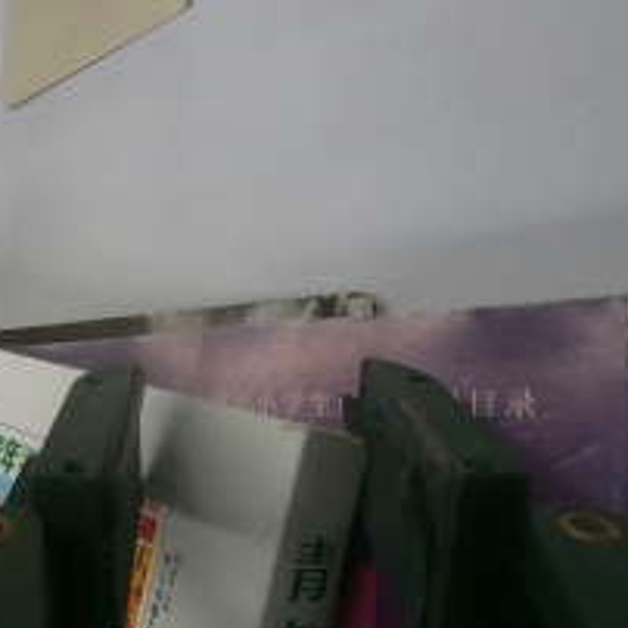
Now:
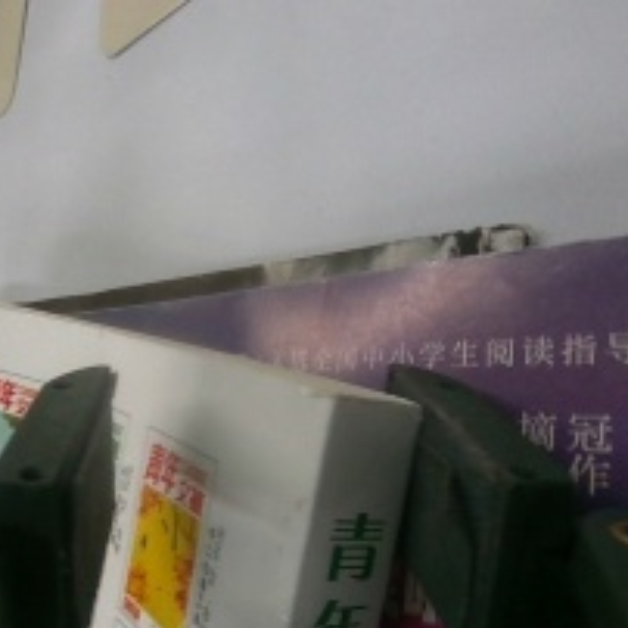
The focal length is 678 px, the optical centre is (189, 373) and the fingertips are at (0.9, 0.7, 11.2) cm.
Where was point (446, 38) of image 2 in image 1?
[314, 127]
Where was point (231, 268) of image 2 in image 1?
[117, 317]
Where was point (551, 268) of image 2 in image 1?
[392, 333]
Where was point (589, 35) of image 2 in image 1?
[426, 139]
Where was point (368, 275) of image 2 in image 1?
[240, 329]
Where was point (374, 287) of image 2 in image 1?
[244, 341]
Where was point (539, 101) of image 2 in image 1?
[386, 189]
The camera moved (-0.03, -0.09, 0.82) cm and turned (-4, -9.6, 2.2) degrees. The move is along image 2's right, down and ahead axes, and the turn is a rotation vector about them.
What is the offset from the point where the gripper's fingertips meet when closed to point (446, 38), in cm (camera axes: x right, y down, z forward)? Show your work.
Same point in image 1: (314, 127)
Lens distortion: small, but the shift is too small to rely on once the turn is undone
Depth: about 13.3 cm
Right of the camera = (x - centre x) * depth / focal length = (446 - 189) * 13.3 / 678 = 5.0 cm
Down from the camera = (y - centre y) * depth / focal length = (38 - 373) * 13.3 / 678 = -6.6 cm
From the fingertips = (right, down, depth) - fingertips = (5.0, -6.6, 13.3) - (0.9, 0.7, 11.2) = (4.1, -7.3, 2.1) cm
Would the fingertips close on that exact spot? no
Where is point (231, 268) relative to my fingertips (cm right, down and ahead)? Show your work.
Same point in image 1: (117, 317)
Lens distortion: small
Corrected for the turn = (117, 317) rotated by (4, 9.6, -2.2) degrees = (228, 270)
Disparity in x = 228 - 231 = -3 px, too small to triangulate
Depth: about 17.2 cm
Right of the camera = (x - centre x) * depth / focal length = (231 - 189) * 17.2 / 678 = 1.1 cm
Down from the camera = (y - centre y) * depth / focal length = (268 - 373) * 17.2 / 678 = -2.7 cm
From the fingertips = (right, down, depth) - fingertips = (1.1, -2.7, 17.2) - (0.9, 0.7, 11.2) = (0.2, -3.4, 6.0) cm
Would the fingertips close on that exact spot? no
